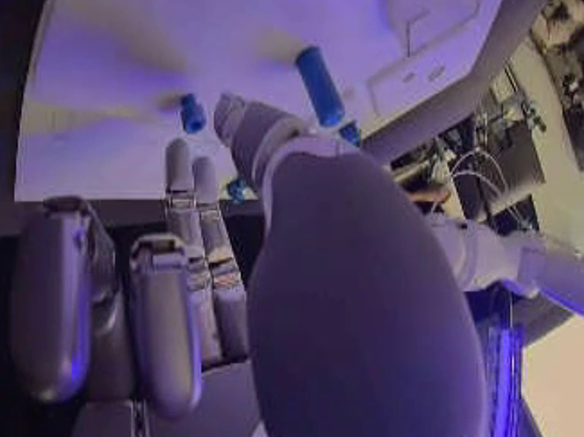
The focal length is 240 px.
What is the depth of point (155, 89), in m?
0.123
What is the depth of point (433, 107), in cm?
36.0
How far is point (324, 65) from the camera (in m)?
0.126
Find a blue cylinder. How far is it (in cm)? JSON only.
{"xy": [327, 107], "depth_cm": 12.2}
